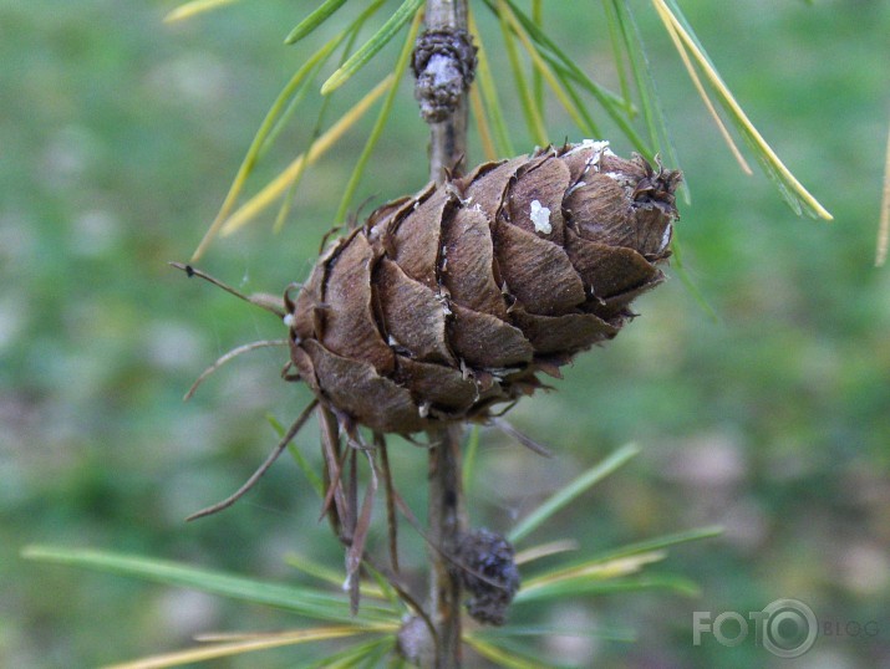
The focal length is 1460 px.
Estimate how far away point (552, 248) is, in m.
0.098
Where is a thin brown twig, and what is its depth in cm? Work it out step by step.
Pixel: (260, 468)
Edge pixels: (191, 520), (318, 401)
Size in the image = √((318 - 191)² + (520 - 401)²) = 174 px
True size ≈ 1.3 cm
Distance from the camera = focal length · true size / size in the image = 1460 · 1.3 / 174 = 10.9 cm
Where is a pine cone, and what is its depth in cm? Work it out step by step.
Pixel: (479, 284)
Edge pixels: (300, 377), (677, 183)
Size in the image = √((677 - 300)² + (377 - 183)²) = 424 px
True size ≈ 2.9 cm
Distance from the camera = focal length · true size / size in the image = 1460 · 2.9 / 424 = 10.0 cm
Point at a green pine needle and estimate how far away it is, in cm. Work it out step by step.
Pixel: (573, 491)
Edge pixels: (509, 539), (635, 445)
Size in the image = √((635 - 509)² + (539 - 445)²) = 157 px
True size ≈ 1.4 cm
Distance from the camera = focal length · true size / size in the image = 1460 · 1.4 / 157 = 13.0 cm
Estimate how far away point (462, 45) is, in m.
0.109
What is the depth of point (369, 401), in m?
0.106
